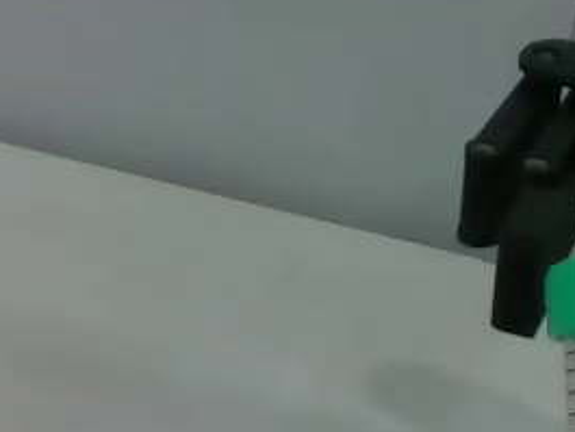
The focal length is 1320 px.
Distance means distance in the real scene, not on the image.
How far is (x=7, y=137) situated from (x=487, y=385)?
1.194 feet

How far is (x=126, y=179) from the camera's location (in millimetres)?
789

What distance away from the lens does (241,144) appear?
0.81 m

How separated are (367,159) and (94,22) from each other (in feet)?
0.60

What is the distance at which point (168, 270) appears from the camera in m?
0.68

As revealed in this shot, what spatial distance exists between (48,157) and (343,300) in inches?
8.50

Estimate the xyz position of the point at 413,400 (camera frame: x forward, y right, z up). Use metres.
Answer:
(0.600, 0.057, -0.084)

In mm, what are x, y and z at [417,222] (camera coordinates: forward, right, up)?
(806, 80, -4)

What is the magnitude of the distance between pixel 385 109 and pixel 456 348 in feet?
0.59

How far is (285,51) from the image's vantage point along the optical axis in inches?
30.83

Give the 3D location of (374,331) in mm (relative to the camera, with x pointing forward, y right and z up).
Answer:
(662, 44, -58)

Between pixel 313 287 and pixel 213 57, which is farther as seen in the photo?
pixel 213 57

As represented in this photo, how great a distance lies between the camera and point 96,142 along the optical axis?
0.82 meters

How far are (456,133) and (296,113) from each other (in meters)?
0.10

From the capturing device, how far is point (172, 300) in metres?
0.65

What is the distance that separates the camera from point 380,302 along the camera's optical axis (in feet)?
2.28

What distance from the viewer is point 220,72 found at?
79.5 centimetres

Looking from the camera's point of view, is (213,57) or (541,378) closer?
(541,378)

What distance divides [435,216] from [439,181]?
0.02m

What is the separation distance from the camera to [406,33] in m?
0.77
